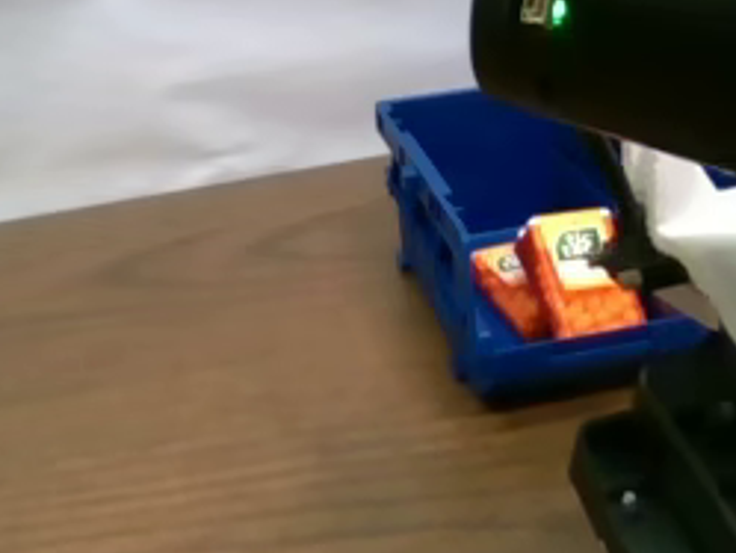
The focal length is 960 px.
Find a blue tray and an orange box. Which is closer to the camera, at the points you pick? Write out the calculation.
Blue tray: at (489, 170), depth ~ 49.7 cm
Orange box: at (592, 306), depth ~ 38.6 cm
Compare the depths: 38.6 < 49.7
Closer to the camera: orange box
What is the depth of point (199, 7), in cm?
56.2
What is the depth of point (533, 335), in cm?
40.4
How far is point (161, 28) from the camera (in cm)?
56.5
